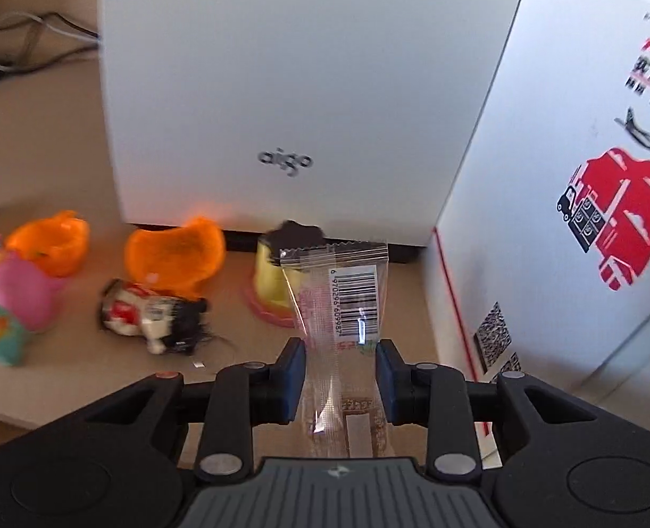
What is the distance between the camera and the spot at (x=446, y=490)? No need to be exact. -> 5 cm.
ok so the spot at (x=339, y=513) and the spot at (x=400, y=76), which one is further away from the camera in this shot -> The spot at (x=400, y=76).
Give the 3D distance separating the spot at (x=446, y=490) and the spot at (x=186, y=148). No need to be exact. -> 20 cm.
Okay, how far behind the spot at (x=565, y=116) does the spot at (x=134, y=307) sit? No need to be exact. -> 8 cm.
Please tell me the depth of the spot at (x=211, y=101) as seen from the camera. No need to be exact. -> 18 cm.
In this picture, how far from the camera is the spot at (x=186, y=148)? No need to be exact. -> 20 cm.
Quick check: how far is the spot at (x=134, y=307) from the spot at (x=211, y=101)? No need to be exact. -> 12 cm.
